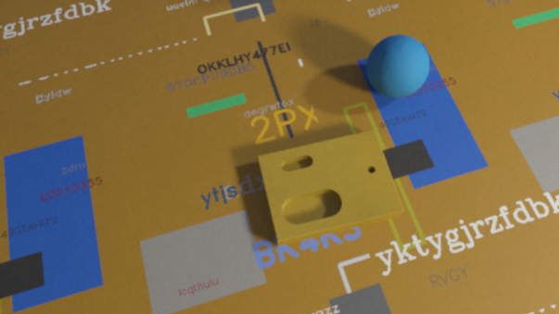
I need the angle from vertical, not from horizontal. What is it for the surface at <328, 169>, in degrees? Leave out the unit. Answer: 90
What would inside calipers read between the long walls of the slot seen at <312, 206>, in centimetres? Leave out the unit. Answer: 2
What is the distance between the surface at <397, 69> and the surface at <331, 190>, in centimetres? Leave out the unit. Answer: 8
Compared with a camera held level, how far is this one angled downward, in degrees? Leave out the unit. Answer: 65
